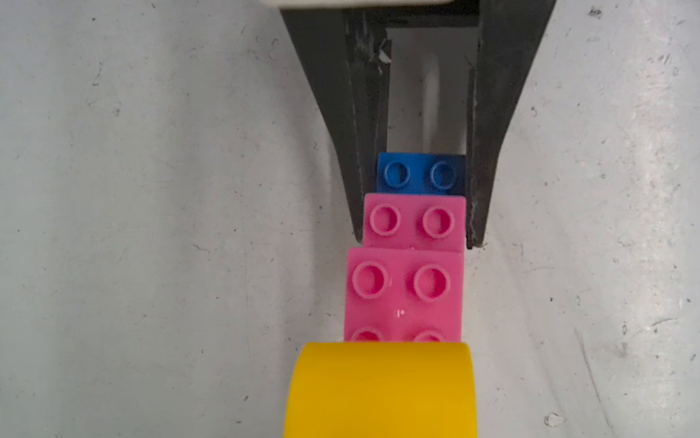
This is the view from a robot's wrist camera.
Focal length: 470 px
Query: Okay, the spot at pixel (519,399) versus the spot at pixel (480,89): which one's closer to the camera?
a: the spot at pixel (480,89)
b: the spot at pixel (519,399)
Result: a
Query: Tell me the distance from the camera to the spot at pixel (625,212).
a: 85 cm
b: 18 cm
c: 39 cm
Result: b
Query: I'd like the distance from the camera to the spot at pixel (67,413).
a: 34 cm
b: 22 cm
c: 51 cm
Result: b
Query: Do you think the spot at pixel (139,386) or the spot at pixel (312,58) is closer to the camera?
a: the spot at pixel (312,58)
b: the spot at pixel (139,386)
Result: a
